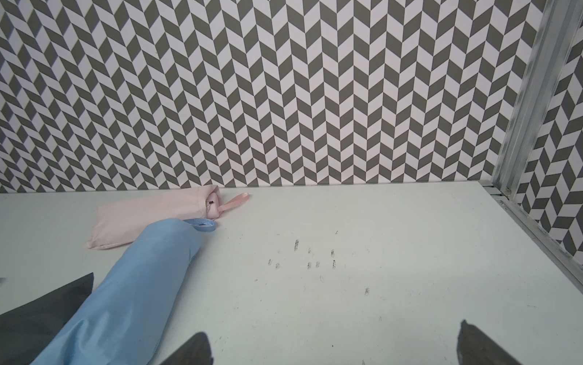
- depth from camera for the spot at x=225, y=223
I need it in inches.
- 15.3 in
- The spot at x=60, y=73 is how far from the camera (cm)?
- 48.2 cm
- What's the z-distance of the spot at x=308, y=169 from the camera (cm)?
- 48.5 cm
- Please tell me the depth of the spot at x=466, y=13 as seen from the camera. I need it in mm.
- 347 mm
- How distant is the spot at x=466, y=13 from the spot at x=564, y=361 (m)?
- 0.404 m
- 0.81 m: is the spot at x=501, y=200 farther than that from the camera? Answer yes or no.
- No
